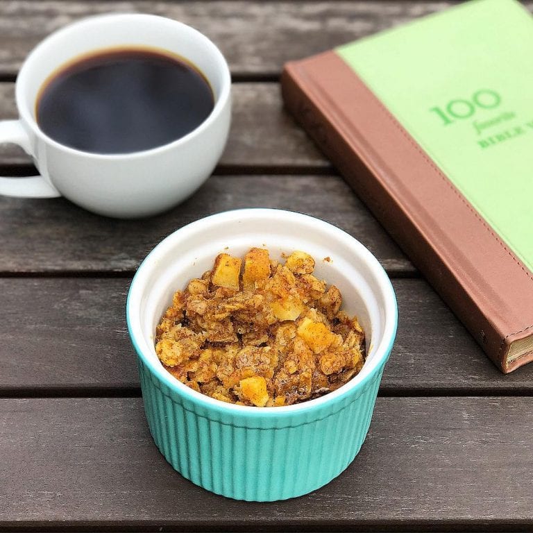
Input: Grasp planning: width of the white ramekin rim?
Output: 9.1cm
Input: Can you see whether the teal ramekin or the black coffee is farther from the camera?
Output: the black coffee
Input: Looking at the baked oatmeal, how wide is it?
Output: 7.4cm
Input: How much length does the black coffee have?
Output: 7.3cm
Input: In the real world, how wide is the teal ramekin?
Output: 8.4cm
